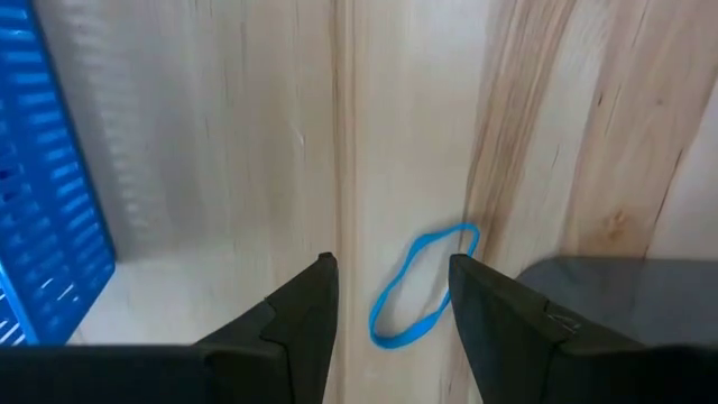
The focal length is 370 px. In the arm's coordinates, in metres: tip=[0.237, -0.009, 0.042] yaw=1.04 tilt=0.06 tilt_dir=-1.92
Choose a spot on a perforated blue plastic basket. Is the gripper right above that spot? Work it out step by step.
Perforated blue plastic basket: pixel (56, 245)
Where the gripper would land: (392, 205)
Gap right in the image ~ -0.127 m
Gap up in the image ~ -0.004 m
Image right, in the arm's axes = (cos(yaw), sin(yaw)) = (cos(1.04), sin(1.04)) = (0.506, 0.862)
Image up, in the arm's axes = (-sin(yaw), cos(yaw)) = (-0.862, 0.506)
Move = gap right * image right + gap up * image up = -0.127 * (0.506, 0.862) + (-0.004) * (-0.862, 0.506) = (-0.061, -0.111) m
New position = tip + move = (0.237, -0.009) + (-0.061, -0.111) = (0.176, -0.120) m
Length of the move = sqrt((-0.061)**2 + (-0.111)**2) = 0.127 m
Lined up (within 0.02 m)? 0.127 >= 0.02, so no
